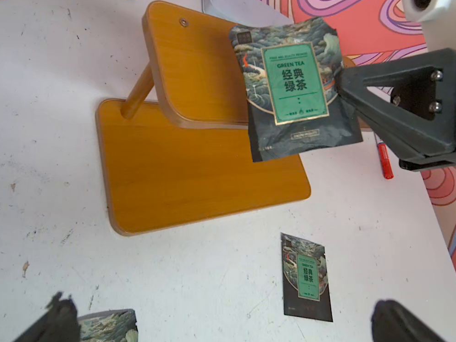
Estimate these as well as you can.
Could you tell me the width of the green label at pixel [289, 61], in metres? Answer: About 0.04 metres.
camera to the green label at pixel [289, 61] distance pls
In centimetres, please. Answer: About 21 centimetres.
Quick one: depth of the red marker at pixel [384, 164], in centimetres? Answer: About 64 centimetres.
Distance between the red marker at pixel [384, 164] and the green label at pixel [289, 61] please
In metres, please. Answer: About 0.53 metres.
